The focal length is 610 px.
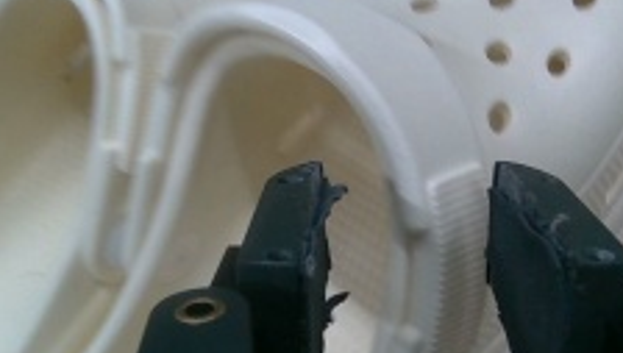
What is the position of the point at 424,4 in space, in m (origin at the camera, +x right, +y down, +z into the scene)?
(0.031, -0.048, 0.166)

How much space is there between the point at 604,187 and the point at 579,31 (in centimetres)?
4.1

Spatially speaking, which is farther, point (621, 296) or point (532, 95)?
point (532, 95)

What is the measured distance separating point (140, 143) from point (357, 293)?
3.37 inches

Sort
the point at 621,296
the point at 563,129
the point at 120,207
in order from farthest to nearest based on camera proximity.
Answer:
the point at 120,207 > the point at 563,129 > the point at 621,296

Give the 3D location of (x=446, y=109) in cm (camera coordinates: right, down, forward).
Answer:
(2.6, -1.3, 11.2)

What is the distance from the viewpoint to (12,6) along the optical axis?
0.607 ft

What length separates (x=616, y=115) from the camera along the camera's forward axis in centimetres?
14.5

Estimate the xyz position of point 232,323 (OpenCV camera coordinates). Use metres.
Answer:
(-0.009, 0.017, 0.069)

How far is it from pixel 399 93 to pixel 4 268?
0.17 meters

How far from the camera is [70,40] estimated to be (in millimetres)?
212

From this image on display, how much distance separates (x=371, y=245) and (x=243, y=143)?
0.211ft

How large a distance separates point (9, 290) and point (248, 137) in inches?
4.20

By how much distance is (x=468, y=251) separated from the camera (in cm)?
9.1

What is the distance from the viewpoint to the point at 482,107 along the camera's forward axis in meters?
0.14

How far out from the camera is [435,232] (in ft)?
0.35

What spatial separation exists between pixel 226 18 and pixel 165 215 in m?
0.06

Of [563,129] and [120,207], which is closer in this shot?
[563,129]

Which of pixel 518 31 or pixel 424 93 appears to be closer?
pixel 424 93

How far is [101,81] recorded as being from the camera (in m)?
0.16

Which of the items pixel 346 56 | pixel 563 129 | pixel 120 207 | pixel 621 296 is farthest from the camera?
pixel 120 207

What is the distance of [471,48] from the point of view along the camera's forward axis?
15.2cm

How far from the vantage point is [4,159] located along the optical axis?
8.58 inches
